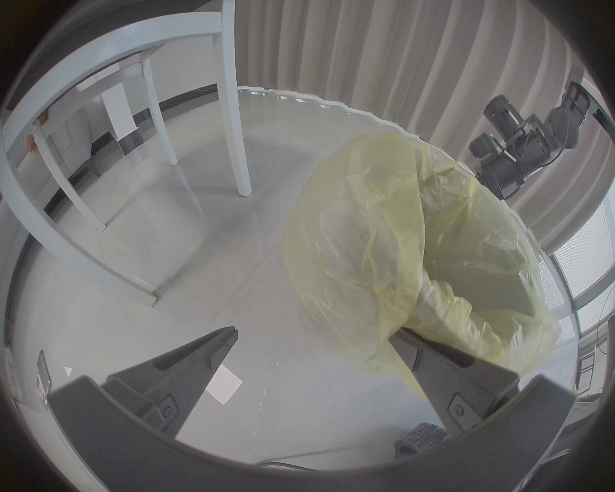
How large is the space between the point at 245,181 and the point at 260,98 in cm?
125.0

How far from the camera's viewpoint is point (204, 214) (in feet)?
1.237

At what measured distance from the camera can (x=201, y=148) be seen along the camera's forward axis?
547mm

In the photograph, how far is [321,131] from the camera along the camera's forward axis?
2.304 feet

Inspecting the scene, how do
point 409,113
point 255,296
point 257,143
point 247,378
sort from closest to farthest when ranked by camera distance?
1. point 247,378
2. point 255,296
3. point 257,143
4. point 409,113

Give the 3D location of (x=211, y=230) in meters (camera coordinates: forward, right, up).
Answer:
(0.356, -0.226, 0.036)

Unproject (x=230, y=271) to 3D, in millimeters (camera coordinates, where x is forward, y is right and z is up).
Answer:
(313, -154, -51)

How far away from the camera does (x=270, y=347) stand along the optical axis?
251 millimetres

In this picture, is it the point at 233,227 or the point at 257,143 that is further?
the point at 257,143

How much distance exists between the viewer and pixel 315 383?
225 millimetres

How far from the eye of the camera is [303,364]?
0.241 meters

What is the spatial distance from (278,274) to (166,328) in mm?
250

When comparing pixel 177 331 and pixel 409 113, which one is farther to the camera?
pixel 409 113

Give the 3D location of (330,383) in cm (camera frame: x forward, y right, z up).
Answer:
(22.6, 3.9, -22.8)

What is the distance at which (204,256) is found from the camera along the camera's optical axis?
0.322 metres

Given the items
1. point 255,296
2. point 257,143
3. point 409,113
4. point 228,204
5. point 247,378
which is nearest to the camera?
point 247,378

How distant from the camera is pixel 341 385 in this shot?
0.224 metres

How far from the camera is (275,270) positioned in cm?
32.6

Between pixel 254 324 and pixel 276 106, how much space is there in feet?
4.152

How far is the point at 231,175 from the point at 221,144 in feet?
0.798

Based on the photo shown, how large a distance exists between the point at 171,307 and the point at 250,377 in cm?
20.2

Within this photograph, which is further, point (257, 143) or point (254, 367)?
point (257, 143)

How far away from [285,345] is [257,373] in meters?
0.068
